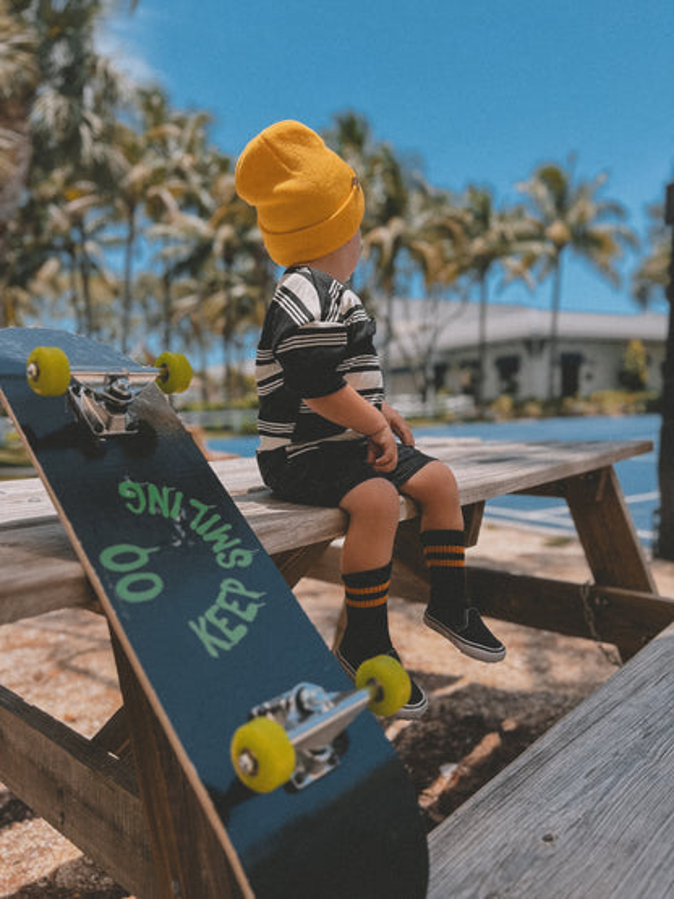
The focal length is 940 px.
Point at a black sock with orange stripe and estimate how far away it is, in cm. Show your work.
Position in the image: (366, 614)
Edge pixels: (355, 666), (373, 569)
Span in pixels = √((373 - 355)² + (666 - 569)²) = 99 px
Actual span ≈ 13.4 cm
Distance from the camera = focal length · actual span / span in pixels = 940 · 13.4 / 99 = 127.2 cm
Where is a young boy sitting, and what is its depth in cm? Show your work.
Position in the image: (344, 399)
Edge pixels: (271, 127), (426, 705)
Span in pixels = √((426 - 271)² + (705 - 127)²) = 598 px
Actual span ≈ 87.0 cm
Distance from the camera = focal length · actual span / span in pixels = 940 · 87.0 / 598 = 136.8 cm
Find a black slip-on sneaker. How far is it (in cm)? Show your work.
Position in the image: (469, 635)
Edge pixels: (426, 611), (504, 655)
Span in pixels = √((504 - 426)² + (655 - 611)²) = 90 px
Actual span ≈ 13.3 cm
Distance from the camera = focal length · actual span / span in pixels = 940 · 13.3 / 90 = 138.9 cm
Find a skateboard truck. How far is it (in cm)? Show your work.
Position in the image: (311, 726)
Edge pixels: (237, 773), (404, 669)
Span in pixels = √((404 - 237)² + (773 - 669)²) = 197 px
Actual span ≈ 18.9 cm
Distance from the camera = focal length · actual span / span in pixels = 940 · 18.9 / 197 = 90.2 cm
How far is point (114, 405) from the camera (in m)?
1.13
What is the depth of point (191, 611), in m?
1.00
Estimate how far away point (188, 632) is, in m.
0.98
